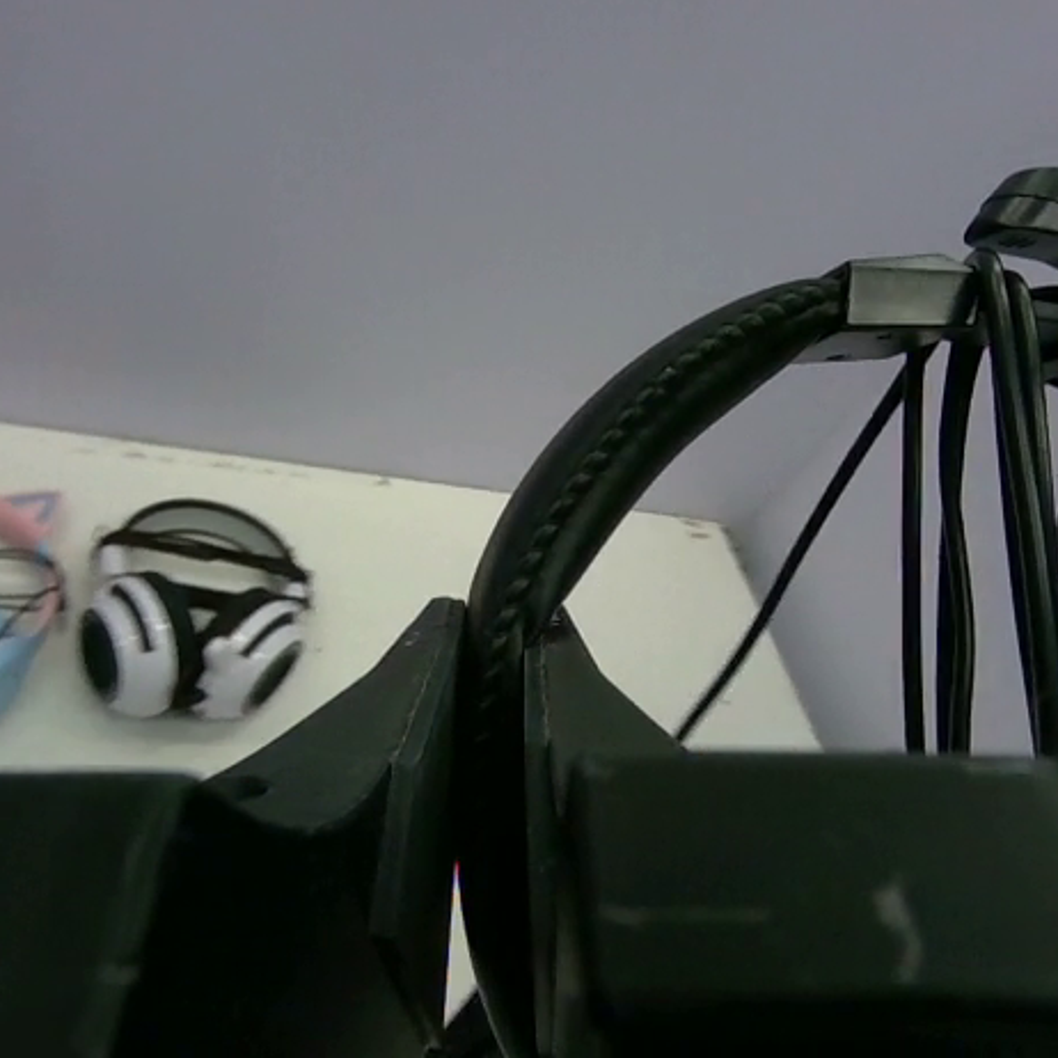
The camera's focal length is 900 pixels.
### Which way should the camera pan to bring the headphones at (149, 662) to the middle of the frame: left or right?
left

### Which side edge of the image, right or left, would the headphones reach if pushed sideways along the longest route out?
right

